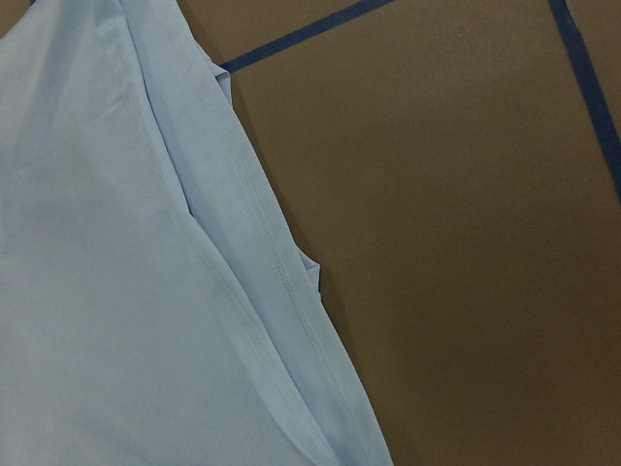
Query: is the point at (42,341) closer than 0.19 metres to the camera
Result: nope
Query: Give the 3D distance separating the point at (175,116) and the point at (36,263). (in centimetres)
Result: 17.4 centimetres
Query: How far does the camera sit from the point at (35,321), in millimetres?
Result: 367 millimetres
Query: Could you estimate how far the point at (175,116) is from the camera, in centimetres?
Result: 33.4 centimetres
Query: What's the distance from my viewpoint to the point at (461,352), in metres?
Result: 0.257 metres
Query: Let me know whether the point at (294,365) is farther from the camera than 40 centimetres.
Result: nope
